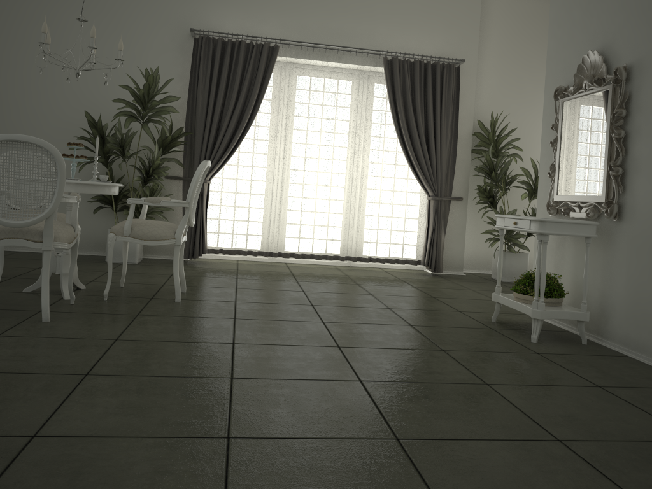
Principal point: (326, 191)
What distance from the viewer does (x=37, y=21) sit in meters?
6.36

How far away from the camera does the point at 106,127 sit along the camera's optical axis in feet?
20.3

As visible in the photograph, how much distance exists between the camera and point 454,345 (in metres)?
3.39

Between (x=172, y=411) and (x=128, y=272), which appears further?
(x=128, y=272)

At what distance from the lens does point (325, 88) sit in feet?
22.4

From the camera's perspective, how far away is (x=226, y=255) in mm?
6916

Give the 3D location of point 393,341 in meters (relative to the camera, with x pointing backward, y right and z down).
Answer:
(-3.37, 0.40, 0.90)

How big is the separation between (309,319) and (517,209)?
15.2 feet

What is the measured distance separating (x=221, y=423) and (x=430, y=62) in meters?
5.57

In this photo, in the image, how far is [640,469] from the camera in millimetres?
1869

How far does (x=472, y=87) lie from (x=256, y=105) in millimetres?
2744

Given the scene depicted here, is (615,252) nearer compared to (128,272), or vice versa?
(615,252)

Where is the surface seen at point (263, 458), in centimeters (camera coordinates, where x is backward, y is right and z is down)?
(-175, -19, 83)

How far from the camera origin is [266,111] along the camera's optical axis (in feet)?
21.9

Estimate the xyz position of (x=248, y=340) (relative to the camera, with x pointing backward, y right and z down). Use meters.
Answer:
(-3.16, -0.44, 0.84)

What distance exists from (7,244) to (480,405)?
267cm

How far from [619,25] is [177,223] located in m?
4.89

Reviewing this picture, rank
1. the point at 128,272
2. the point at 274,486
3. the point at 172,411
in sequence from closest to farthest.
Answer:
the point at 274,486 → the point at 172,411 → the point at 128,272

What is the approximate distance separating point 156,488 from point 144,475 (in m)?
0.08

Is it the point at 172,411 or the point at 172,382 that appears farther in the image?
the point at 172,382

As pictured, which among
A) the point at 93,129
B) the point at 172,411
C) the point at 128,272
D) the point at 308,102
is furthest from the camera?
the point at 308,102

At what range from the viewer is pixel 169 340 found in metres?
3.03

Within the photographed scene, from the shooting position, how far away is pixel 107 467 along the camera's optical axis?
5.35 feet
